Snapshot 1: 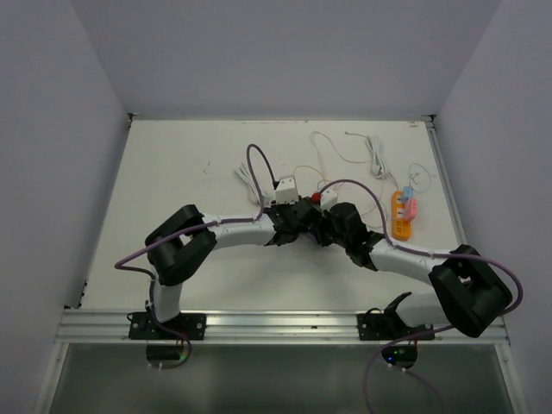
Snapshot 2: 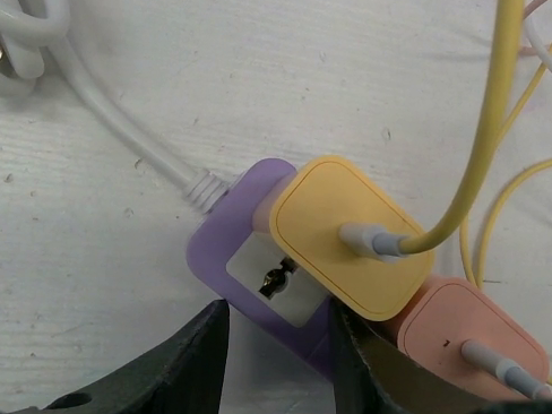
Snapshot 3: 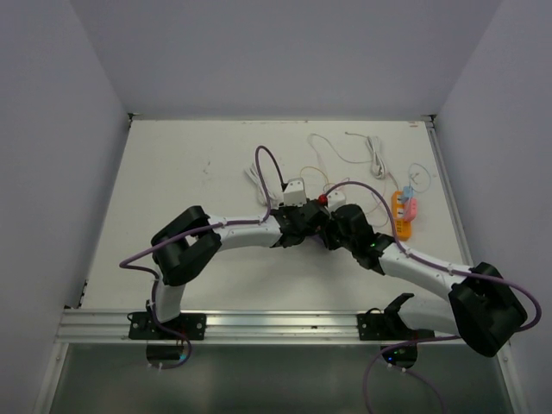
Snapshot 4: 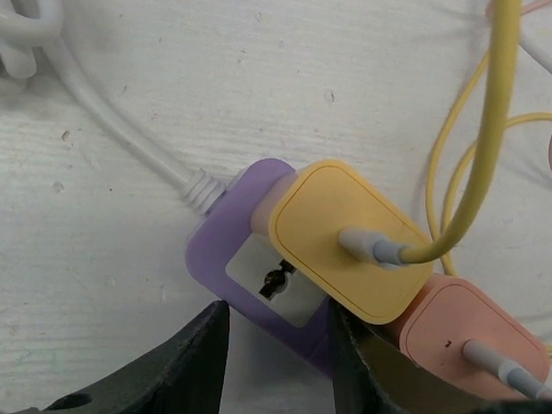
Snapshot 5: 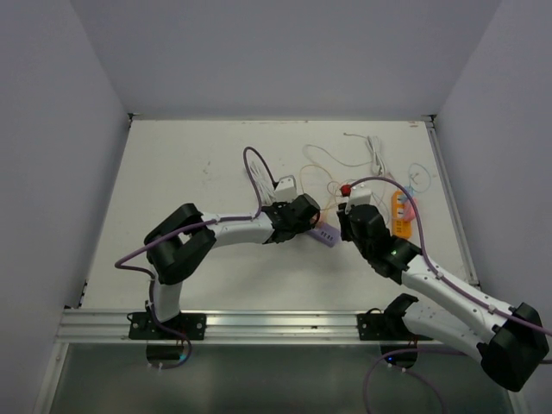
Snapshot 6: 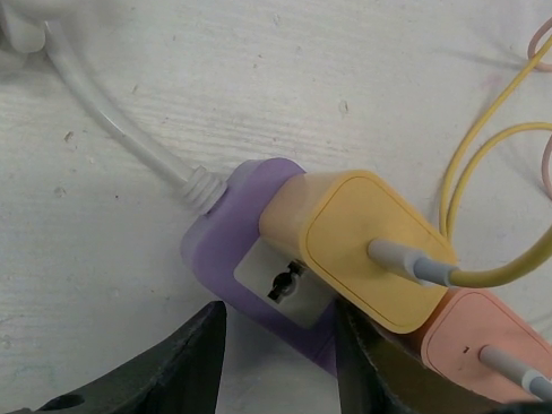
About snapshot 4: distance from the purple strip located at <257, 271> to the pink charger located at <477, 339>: 6.7 centimeters
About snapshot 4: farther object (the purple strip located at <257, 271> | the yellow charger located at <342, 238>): the purple strip
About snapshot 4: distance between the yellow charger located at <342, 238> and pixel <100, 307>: 10.5 centimeters
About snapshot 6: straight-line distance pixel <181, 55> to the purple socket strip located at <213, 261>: 7.4 centimeters
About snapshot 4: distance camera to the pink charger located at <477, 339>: 10.9 centimeters
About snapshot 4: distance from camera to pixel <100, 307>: 16.3 centimeters
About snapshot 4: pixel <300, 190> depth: 10.2 centimeters
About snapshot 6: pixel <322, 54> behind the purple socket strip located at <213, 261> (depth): 3.5 centimeters
